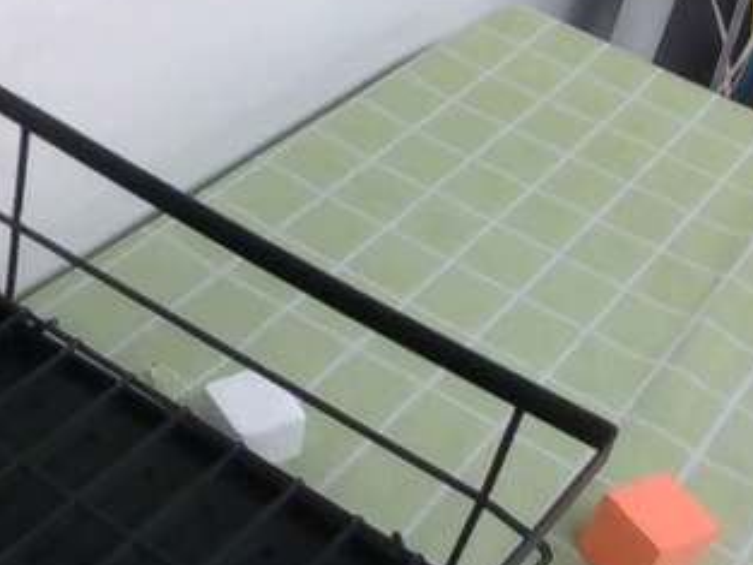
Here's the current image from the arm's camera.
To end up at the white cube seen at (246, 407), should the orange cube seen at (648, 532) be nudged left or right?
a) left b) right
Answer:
a) left
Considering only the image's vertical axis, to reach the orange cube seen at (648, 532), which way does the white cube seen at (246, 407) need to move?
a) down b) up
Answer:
a) down
